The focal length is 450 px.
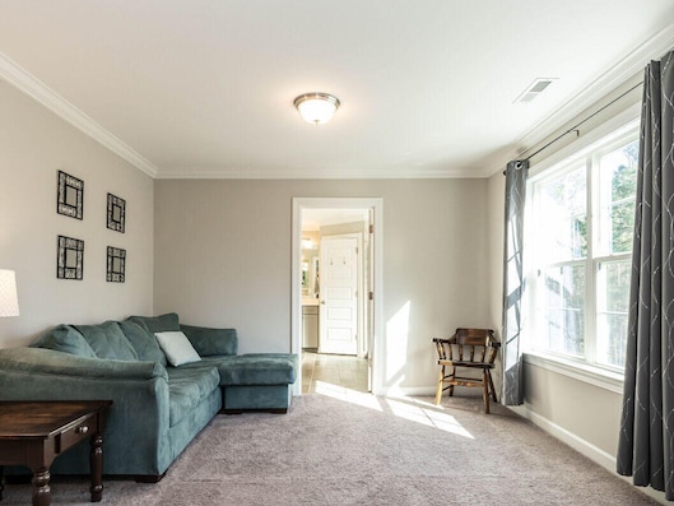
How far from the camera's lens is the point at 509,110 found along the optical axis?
137 inches

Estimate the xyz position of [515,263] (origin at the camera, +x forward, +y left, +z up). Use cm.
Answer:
(418, -164, -10)

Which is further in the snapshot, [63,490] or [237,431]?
[237,431]

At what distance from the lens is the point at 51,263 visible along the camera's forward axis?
3.15 metres

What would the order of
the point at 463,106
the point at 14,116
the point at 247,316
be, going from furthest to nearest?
the point at 247,316 → the point at 463,106 → the point at 14,116

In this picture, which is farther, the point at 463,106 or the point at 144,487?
the point at 463,106

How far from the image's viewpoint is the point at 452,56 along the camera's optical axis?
270cm

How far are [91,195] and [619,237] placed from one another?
3999mm

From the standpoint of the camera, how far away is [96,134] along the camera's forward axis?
3.74 metres

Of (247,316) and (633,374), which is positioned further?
(247,316)

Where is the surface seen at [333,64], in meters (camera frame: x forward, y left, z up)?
(2.77, 0.03, 1.13)

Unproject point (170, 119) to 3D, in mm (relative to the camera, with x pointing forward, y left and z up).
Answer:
(3567, 1317, 1049)

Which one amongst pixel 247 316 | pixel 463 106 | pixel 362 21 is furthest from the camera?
pixel 247 316

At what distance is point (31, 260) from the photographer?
9.65 feet

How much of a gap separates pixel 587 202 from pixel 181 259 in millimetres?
3969

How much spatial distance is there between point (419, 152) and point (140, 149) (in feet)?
8.85

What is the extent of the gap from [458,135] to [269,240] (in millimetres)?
2271

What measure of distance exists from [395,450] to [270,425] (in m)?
1.14

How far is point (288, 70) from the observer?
2.83m

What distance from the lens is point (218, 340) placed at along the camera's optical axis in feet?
15.3

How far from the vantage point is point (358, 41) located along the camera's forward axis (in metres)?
2.52

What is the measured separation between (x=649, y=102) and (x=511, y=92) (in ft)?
2.99

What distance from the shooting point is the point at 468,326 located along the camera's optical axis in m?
5.03
